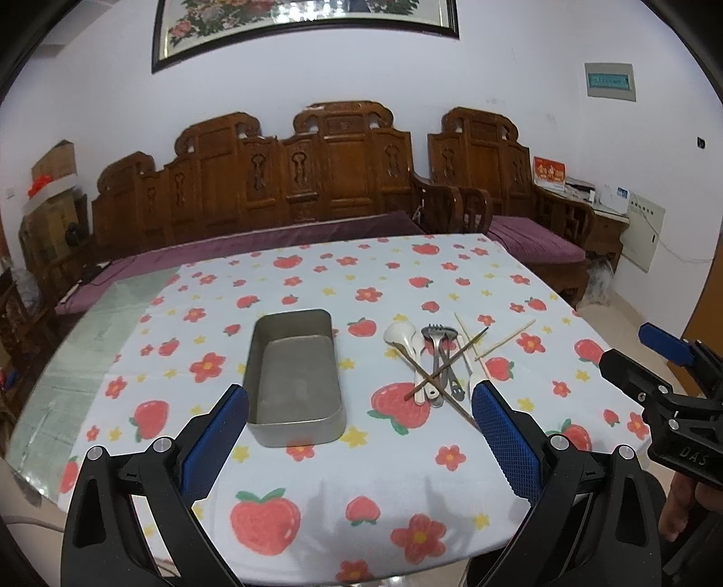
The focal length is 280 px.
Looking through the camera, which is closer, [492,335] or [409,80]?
[492,335]

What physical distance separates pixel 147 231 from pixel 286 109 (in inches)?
41.90

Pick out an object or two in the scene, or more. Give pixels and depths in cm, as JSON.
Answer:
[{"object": "table", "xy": [316, 497], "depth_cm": 24.5}]

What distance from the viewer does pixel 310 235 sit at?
1.188 metres

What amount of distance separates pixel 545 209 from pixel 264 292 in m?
1.576

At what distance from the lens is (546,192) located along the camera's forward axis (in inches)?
49.18

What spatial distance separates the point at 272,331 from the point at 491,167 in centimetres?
154.7

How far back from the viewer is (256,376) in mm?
371

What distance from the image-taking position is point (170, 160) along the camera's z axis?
115.8 centimetres

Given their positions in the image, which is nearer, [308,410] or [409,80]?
[308,410]

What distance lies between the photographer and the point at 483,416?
0.099m

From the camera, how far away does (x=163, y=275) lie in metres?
0.722

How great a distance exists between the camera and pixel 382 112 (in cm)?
119.0

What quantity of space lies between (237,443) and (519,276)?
0.692m

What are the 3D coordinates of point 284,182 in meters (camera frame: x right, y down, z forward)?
(-0.395, -0.644, 1.290)

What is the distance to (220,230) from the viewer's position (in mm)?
1324

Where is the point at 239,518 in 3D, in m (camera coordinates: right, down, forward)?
(-0.131, 0.228, 0.214)

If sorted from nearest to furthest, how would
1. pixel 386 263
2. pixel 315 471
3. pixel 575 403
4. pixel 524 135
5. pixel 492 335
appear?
pixel 315 471 → pixel 575 403 → pixel 492 335 → pixel 386 263 → pixel 524 135
